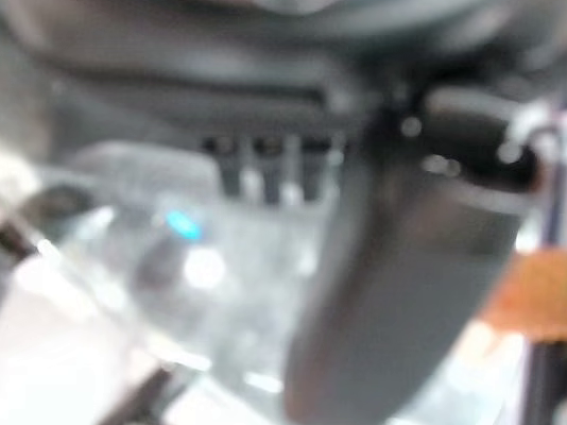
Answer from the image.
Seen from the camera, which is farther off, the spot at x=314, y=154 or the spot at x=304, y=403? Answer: The spot at x=314, y=154
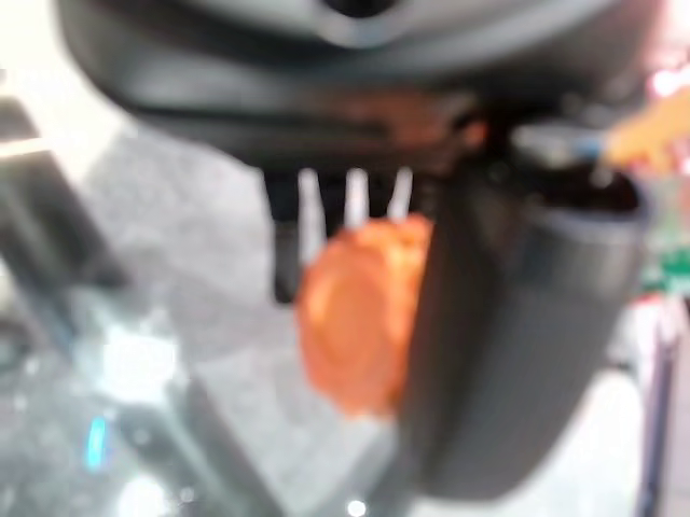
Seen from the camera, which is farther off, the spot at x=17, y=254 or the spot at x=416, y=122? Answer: The spot at x=17, y=254
